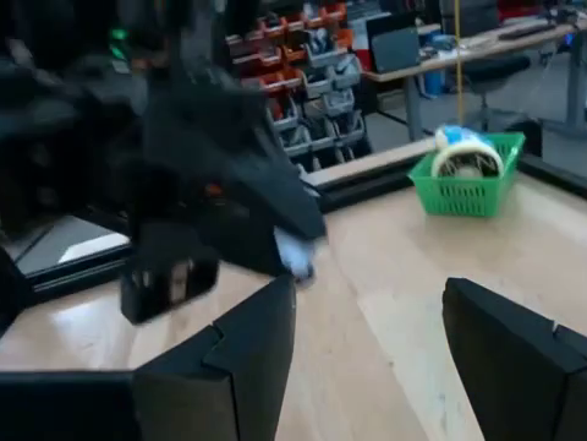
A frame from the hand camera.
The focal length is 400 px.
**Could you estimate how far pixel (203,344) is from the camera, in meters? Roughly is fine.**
~0.07 meters.

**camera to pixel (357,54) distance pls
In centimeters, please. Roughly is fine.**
~205 centimeters.

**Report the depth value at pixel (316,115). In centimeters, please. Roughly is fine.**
~216 centimeters.

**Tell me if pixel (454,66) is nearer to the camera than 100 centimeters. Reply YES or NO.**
NO.

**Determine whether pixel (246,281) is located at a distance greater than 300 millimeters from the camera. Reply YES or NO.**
YES.

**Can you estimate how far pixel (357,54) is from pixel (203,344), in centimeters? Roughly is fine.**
~221 centimeters.

